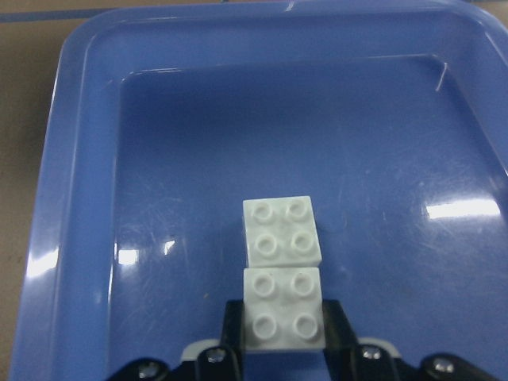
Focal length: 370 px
Is the block seen at (281, 234) too wide for a parallel gripper with a 0.8in stroke?
A. No B. Yes
B. Yes
vertically in the picture, does the block seen at (281, 234) go down or up to reach the blue tray seen at (362, 106)?
A. up B. down
A. up
For the blue tray seen at (362, 106), the stationary target, which direction must the block seen at (281, 234) be moved horizontally in the image?
A. right B. left
A. right
